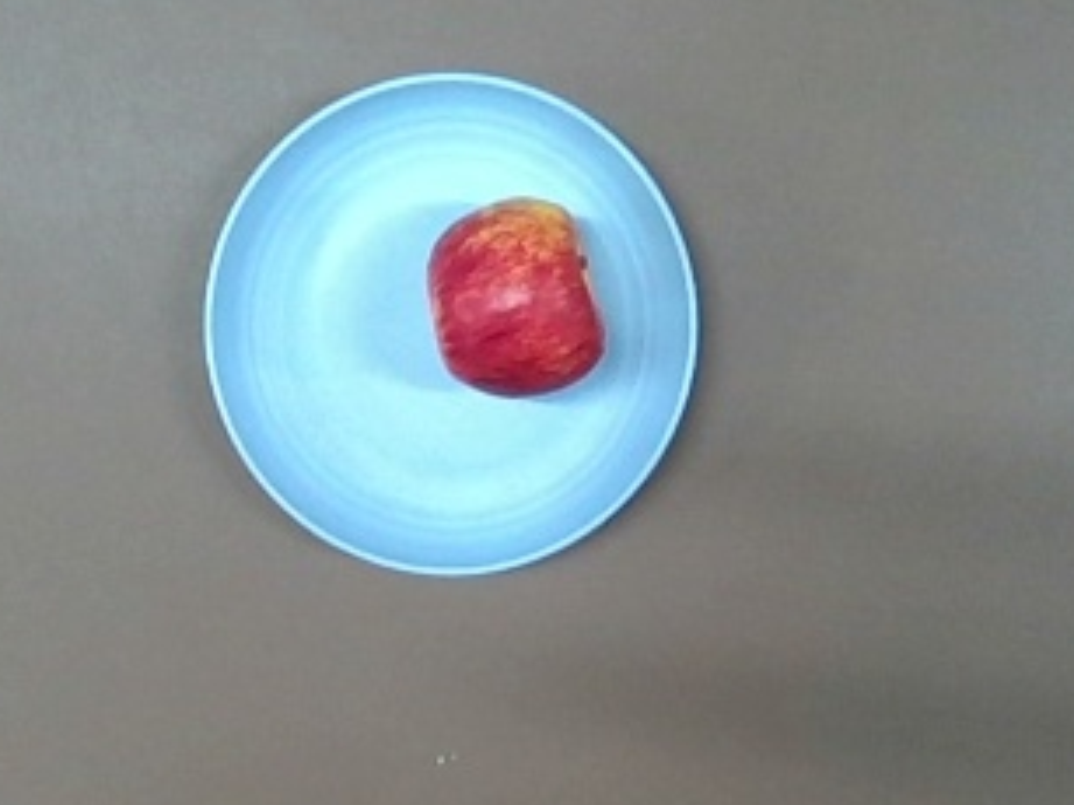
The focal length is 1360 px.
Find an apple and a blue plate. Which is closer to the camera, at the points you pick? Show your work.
Apple: pixel (509, 274), depth ≈ 48.9 cm
Blue plate: pixel (425, 474), depth ≈ 57.6 cm
Compare the depths: 48.9 < 57.6
Answer: apple
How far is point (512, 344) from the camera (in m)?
0.496
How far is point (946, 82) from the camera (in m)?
0.541
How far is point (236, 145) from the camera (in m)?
0.561
